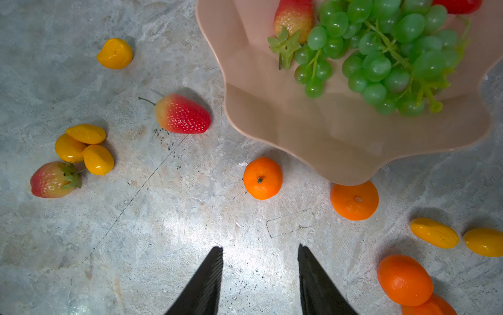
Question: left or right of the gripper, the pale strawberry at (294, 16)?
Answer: Right.

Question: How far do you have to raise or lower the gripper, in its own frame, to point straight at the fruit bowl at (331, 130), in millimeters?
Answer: Up 28 mm.

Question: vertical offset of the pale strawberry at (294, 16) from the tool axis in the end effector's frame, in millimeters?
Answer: Up 122 mm.

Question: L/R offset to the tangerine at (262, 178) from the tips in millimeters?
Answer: Right 6 mm.

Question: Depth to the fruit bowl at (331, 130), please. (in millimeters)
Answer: 179 mm.

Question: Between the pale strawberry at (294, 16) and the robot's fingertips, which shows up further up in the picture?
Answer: The pale strawberry at (294, 16).

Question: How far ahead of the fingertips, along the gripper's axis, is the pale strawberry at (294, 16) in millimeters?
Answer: 146 mm.

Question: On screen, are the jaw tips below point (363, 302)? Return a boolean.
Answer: False.

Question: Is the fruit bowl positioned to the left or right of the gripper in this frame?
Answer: Right.

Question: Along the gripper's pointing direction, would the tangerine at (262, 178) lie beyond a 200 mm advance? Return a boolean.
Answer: False

